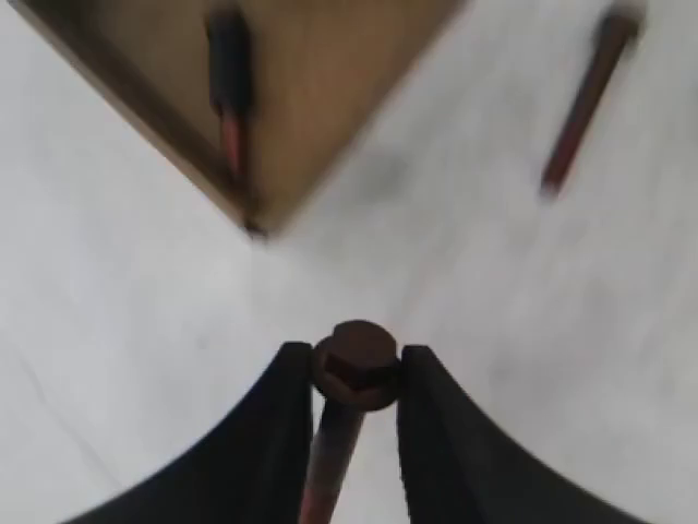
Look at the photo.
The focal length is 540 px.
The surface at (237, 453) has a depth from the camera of 74 millimeters.
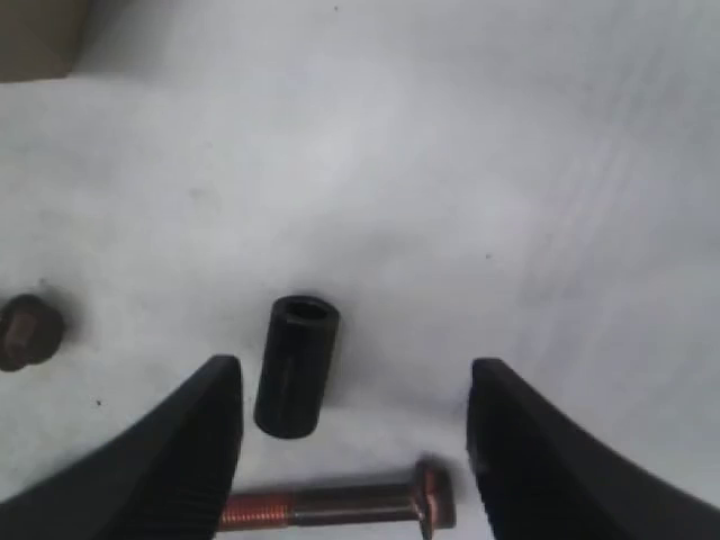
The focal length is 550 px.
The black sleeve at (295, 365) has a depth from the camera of 144 millimeters.
